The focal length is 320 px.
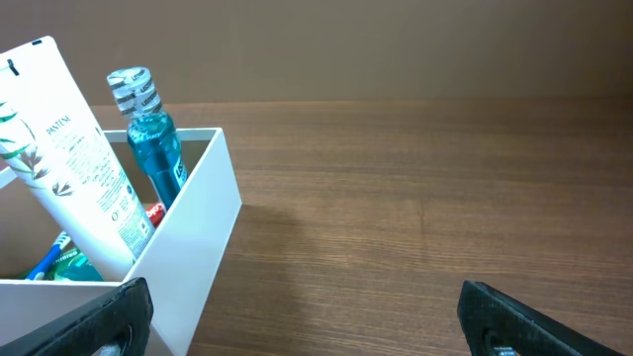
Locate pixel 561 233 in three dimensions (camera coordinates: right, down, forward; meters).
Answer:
(0.247, 0.057, 0.317)

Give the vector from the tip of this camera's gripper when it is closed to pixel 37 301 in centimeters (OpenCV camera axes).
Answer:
(-16.6, 4.0, 9.6)

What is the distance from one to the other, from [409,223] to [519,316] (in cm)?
27.8

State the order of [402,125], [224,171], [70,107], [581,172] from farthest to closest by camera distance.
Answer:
1. [402,125]
2. [581,172]
3. [224,171]
4. [70,107]

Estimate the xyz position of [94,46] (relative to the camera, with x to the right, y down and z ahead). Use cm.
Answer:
(-41.7, -24.7, 60.4)

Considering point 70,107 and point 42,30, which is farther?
point 42,30

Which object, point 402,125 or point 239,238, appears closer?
point 239,238

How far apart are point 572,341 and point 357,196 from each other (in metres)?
0.325

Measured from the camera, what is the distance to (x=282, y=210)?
37.3 centimetres

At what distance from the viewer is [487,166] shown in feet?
1.356

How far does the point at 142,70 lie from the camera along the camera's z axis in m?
0.254

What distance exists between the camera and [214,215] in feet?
0.993

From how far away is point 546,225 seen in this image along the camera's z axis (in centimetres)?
32.6

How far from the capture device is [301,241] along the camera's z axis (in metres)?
0.332

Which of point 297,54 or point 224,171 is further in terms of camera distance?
point 297,54

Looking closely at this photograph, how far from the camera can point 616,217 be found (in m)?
0.330

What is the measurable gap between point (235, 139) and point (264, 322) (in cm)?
32.1

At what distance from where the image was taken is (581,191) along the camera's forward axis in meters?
0.365

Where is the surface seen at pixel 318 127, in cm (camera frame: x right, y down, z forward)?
(0.9, -8.2, 53.1)

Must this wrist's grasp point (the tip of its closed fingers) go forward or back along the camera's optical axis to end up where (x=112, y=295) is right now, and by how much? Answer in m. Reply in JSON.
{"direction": "back", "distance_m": 0.018}

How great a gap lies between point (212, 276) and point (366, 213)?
0.174 m

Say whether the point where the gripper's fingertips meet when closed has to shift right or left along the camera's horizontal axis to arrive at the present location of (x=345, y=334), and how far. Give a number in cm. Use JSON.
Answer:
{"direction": "right", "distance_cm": 2.5}

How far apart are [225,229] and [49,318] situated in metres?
0.152

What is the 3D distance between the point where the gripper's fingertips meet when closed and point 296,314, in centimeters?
19.1

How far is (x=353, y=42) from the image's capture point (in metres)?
0.547

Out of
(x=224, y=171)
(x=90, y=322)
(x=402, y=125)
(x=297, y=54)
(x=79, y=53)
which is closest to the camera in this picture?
(x=90, y=322)

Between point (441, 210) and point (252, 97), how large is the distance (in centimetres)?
42.4
